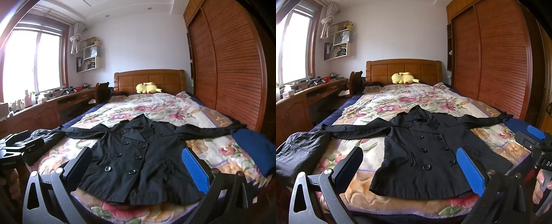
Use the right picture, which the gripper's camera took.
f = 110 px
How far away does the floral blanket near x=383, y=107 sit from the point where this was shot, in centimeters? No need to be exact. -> 92 cm
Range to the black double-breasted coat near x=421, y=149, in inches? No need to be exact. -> 17 in
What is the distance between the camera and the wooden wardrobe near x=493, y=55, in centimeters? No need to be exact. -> 82 cm
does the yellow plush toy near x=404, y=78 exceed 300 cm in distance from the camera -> no
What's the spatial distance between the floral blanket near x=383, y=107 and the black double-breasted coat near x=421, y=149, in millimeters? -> 604 mm
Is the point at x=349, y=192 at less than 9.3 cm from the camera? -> no
